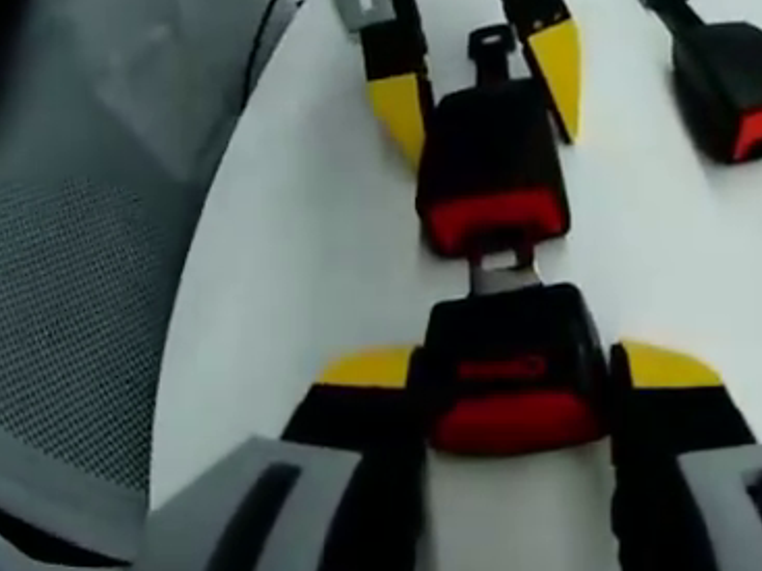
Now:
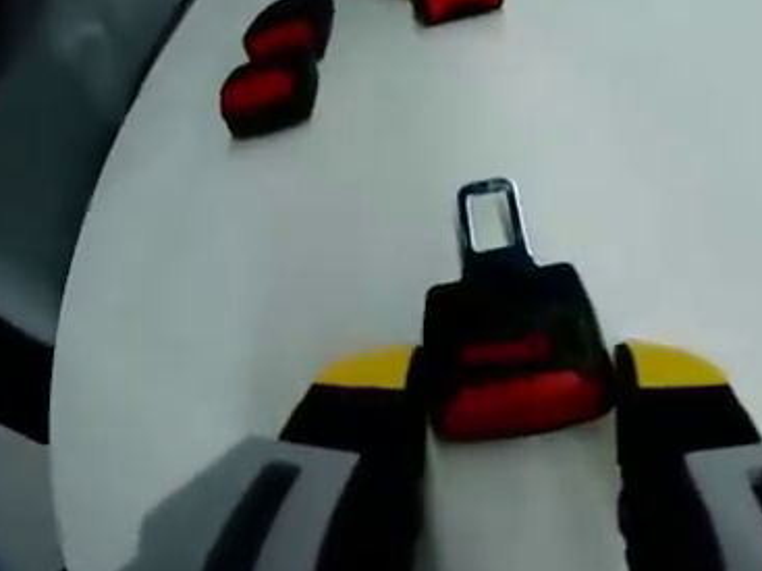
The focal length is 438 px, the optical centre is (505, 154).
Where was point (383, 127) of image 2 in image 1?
hidden
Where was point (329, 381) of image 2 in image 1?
on the gripper
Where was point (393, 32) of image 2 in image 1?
[660, 165]
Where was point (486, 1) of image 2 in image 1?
out of view
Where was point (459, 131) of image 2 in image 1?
out of view
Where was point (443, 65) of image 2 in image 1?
out of view
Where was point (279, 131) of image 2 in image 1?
hidden
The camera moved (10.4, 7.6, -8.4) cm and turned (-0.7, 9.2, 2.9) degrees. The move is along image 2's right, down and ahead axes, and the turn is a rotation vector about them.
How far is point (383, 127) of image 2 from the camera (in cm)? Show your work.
Same point in image 1: hidden, so can't triangulate
Estimated depth ≈ 20.2 cm
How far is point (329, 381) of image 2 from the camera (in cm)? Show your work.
Same point in image 1: it moves with the camera, so can't triangulate
Estimated depth ≈ 8.2 cm
